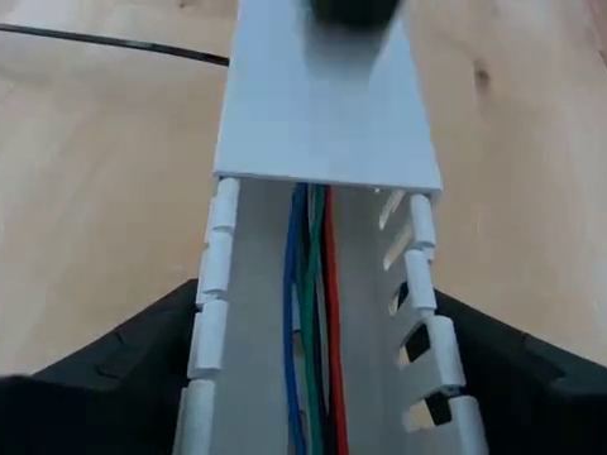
How far is pixel (240, 421) from where the picture was taken? Round it. Spell it out.
Answer:
Eleven centimetres.
Is pixel (86, 309) more in the foreground than pixel (195, 357)? Reply YES or NO.
Answer:
NO.
distance from camera to the cover seen at (326, 109)? Round it. Spell it out.
Answer:
Ten centimetres.
What depth would a depth sensor at the camera report for pixel (22, 255)? Round it. Spell it out.
Answer:
Twelve centimetres.
Say the depth of pixel (244, 301). Round it. Spell it out.
Answer:
Twelve centimetres.
Tell me the distance from the viewpoint to pixel (320, 326). Round it. Spell it out.
Answer:
Twelve centimetres.
